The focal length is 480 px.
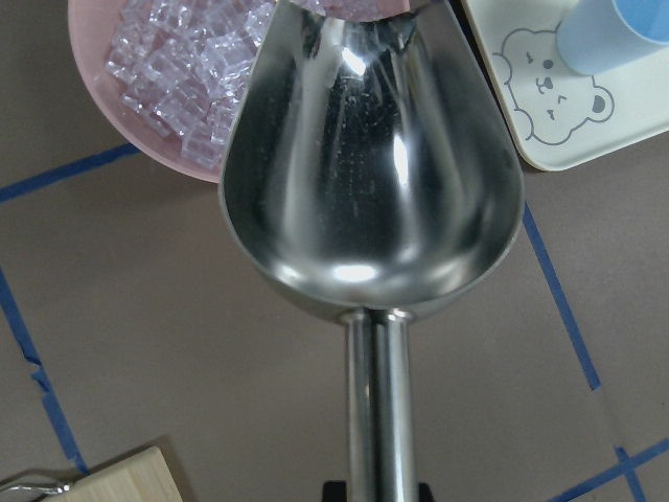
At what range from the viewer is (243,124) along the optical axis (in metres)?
0.172

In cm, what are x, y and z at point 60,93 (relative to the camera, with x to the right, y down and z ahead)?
(-20.7, -11.7, 36.2)

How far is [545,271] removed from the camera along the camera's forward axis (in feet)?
1.332

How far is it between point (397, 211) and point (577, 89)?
13.10 inches

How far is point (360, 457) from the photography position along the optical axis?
12.4 centimetres

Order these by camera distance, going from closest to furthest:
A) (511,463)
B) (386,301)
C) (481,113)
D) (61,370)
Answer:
(386,301)
(481,113)
(61,370)
(511,463)

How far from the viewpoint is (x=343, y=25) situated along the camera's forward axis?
18.8cm

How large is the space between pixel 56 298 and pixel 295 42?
0.280 meters

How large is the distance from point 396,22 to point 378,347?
129mm

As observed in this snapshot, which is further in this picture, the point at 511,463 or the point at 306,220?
the point at 511,463

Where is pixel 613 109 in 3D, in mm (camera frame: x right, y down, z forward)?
(240, -121, 417)

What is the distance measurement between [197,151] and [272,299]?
0.417 feet

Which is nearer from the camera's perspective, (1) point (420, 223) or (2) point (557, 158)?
(1) point (420, 223)

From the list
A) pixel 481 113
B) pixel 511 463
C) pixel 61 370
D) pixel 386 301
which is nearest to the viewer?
pixel 386 301

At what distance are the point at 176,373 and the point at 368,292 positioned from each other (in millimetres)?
263

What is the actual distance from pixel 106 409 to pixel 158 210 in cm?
15.3

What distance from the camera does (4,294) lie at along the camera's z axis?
13.86 inches

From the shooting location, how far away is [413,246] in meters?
0.163

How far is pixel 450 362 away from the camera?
0.394 m

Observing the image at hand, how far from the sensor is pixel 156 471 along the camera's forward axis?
1.142ft

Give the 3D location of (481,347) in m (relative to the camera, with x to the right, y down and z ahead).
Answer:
(0.120, 0.081, 0.397)

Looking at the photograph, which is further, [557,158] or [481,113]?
[557,158]

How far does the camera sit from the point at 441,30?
18.8 cm
